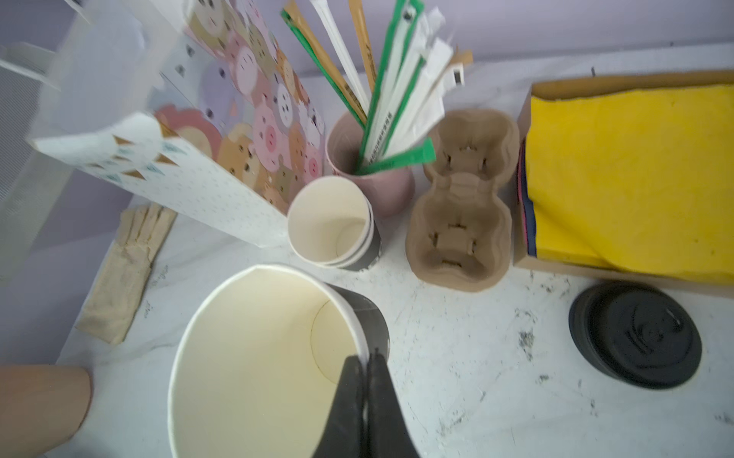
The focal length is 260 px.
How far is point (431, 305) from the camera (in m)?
0.323
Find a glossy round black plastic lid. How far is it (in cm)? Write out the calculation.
Position in the image: (635, 336)
Opposite edges: (619, 378), (652, 288)
Size in the image = sqrt((652 - 619)^2 + (378 - 288)^2) = 96 px
Physical size ≈ 8.5 cm
Distance from the camera = focal length * physical size / size in the image = 260 * 8.5 / 96 = 23.0 cm
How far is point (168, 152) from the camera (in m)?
0.192
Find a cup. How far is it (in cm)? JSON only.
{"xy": [330, 216], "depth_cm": 30.4}
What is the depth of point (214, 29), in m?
0.200
